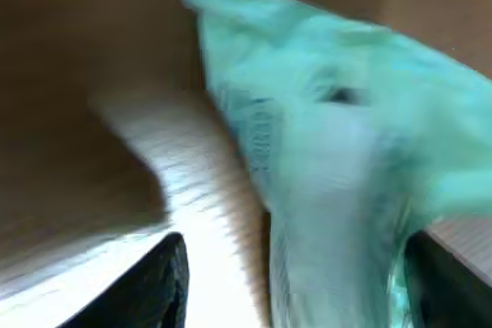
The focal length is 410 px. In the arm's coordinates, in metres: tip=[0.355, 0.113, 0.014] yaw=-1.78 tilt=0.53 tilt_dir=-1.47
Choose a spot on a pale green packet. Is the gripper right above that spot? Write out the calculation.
Pale green packet: pixel (389, 143)
Where the gripper would land: (239, 212)
Gap right in the picture ≈ 0.044 m
Gap up in the picture ≈ 0.018 m
Picture right, in the arm's axes = (cos(yaw), sin(yaw)) = (cos(-1.78), sin(-1.78)) = (-0.208, -0.978)
Picture up, in the arm's axes = (-sin(yaw), cos(yaw)) = (0.978, -0.208)
Move = gap right · picture right + gap up · picture up = 0.044 · (-0.208, -0.978) + 0.018 · (0.978, -0.208) = (0.008, -0.047) m
Goal = tip + move = (0.355, 0.113) + (0.008, -0.047) = (0.363, 0.066) m
Length of the move = √(0.008² + (-0.047)²) = 0.048 m
Lined up (within 0.02 m)? 0.048 ≥ 0.02, so no
